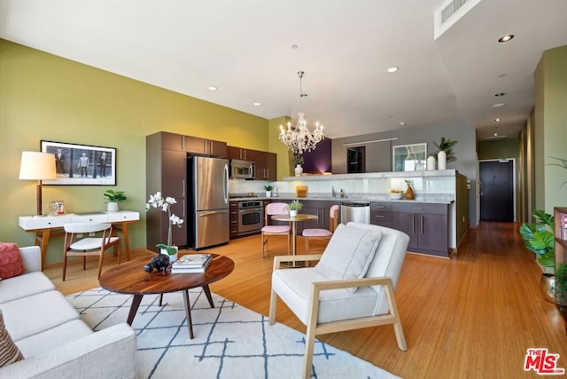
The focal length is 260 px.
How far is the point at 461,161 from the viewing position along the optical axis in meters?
7.23

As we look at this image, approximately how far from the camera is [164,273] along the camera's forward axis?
6.69 ft

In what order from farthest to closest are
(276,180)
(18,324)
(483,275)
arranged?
(276,180) → (483,275) → (18,324)

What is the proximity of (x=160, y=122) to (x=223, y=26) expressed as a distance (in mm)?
2516

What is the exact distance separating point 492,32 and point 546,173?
1.91m

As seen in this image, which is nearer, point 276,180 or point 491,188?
point 276,180

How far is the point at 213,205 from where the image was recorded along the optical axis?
193 inches

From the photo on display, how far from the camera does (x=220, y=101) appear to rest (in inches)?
221

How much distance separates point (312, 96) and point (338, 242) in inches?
156

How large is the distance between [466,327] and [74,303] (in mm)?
3514

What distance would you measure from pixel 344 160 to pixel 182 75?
20.6ft

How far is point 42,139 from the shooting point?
3.59 metres

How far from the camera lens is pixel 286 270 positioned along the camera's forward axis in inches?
85.4

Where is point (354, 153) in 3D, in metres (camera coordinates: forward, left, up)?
(9.28, -2.56, 1.27)

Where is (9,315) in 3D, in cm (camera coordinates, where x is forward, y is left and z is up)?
(146, 155, -71)

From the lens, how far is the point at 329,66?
3.98m

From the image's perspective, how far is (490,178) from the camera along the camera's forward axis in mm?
8984

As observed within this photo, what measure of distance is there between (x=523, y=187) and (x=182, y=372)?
29.1ft

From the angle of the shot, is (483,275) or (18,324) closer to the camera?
(18,324)

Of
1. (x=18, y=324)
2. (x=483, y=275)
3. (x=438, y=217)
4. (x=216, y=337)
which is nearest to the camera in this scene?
(x=18, y=324)

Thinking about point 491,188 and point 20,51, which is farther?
point 491,188

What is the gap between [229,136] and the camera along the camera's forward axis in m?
6.04

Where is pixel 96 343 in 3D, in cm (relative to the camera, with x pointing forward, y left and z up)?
(95, 69, -56)
